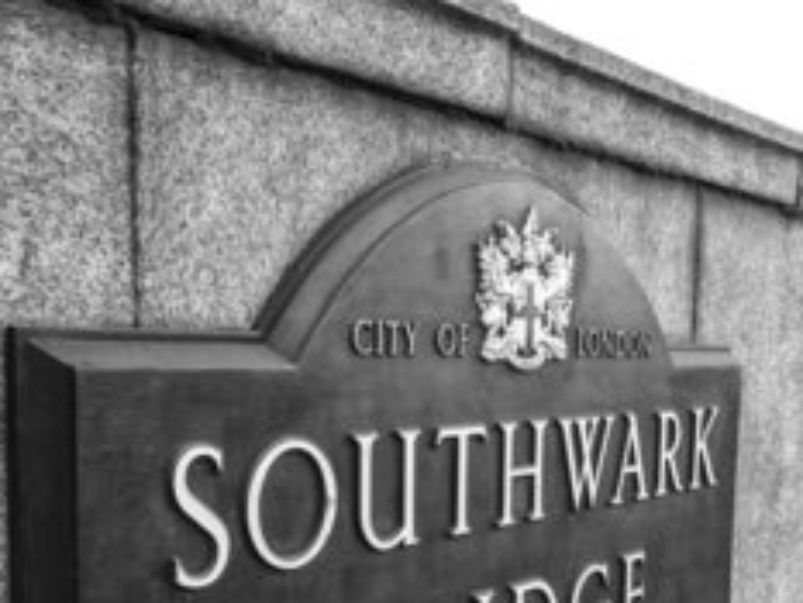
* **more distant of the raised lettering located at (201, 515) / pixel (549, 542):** Pixel (549, 542)
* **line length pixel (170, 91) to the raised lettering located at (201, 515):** 0.45 m
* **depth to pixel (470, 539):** 1.76 m
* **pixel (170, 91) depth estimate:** 1.46 m
